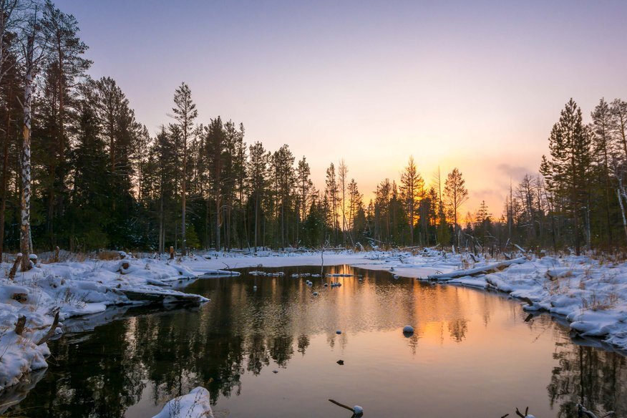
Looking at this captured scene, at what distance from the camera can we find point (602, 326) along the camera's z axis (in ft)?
30.6

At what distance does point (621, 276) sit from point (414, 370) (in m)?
11.1

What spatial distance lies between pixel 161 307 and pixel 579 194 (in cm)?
3135

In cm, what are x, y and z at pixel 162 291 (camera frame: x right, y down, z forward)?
(-624, 352, 1600)

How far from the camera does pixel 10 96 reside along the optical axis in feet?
60.5

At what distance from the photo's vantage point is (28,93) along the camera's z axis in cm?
1711

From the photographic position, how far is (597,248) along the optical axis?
24.4 m

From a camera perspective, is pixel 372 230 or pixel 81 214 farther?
pixel 372 230

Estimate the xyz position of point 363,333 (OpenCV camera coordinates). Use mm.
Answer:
(1524, 3706, 10519)

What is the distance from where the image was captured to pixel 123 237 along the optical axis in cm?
3603

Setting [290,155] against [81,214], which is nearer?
[81,214]

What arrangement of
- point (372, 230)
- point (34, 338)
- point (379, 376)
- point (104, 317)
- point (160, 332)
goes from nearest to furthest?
point (379, 376)
point (34, 338)
point (160, 332)
point (104, 317)
point (372, 230)

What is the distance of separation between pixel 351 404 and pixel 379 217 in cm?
6967

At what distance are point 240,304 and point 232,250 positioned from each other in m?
31.5

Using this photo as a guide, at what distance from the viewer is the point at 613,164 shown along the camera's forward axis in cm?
2917

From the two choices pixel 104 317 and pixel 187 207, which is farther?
pixel 187 207

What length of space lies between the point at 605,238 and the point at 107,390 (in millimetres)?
41226

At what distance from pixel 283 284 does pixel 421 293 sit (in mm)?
8225

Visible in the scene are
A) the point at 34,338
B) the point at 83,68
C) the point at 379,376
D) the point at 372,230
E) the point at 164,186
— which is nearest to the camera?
the point at 379,376

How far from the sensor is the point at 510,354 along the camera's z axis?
8.26 meters

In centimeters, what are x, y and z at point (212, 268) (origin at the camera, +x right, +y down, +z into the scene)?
(-836, 508, 3186)

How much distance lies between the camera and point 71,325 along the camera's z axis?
12.3 metres

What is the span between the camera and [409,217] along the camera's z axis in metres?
59.6
